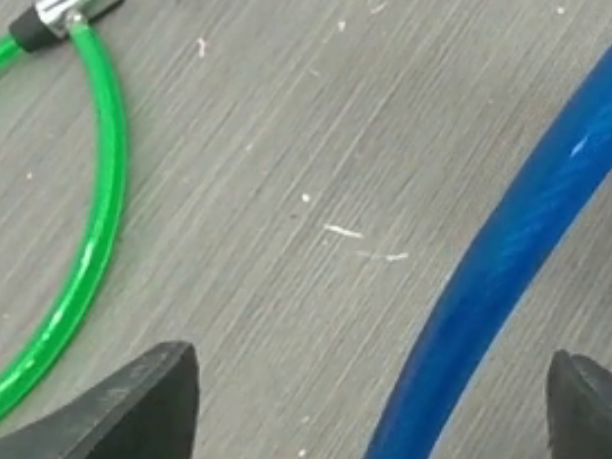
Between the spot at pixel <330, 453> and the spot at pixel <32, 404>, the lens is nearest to the spot at pixel <330, 453>.
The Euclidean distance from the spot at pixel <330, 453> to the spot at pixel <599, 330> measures 9.8 centimetres.
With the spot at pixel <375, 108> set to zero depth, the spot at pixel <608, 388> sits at -24.1 centimetres.
